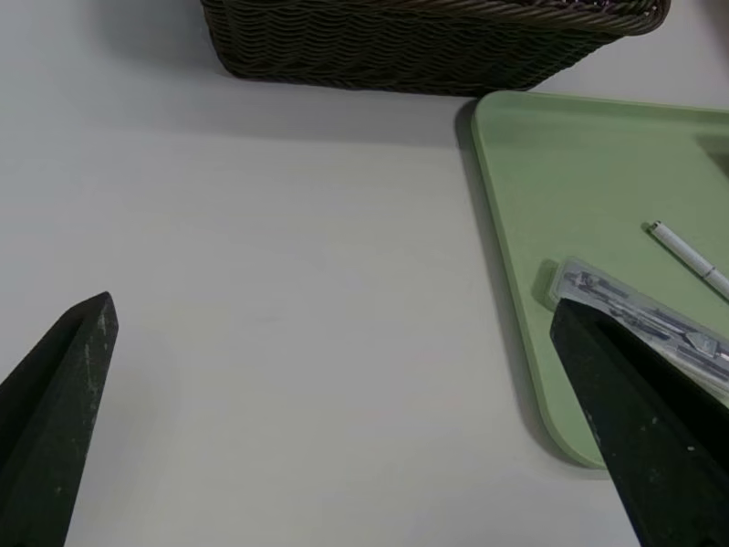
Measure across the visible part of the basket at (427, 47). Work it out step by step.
True span ~ 23.8 cm
Edge pixels: (214, 47), (598, 47)
Span in pixels = 598 - 214 = 384 px
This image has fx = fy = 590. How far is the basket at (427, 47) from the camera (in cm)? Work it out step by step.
Distance = focal length * true span / span in pixels = 590 * 23.8 / 384 = 36.6 cm
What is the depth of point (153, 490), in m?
0.277
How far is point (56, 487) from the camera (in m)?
0.090
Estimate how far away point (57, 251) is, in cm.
31.9
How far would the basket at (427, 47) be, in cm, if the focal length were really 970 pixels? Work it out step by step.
Distance = focal length * true span / span in pixels = 970 * 23.8 / 384 = 60.1 cm
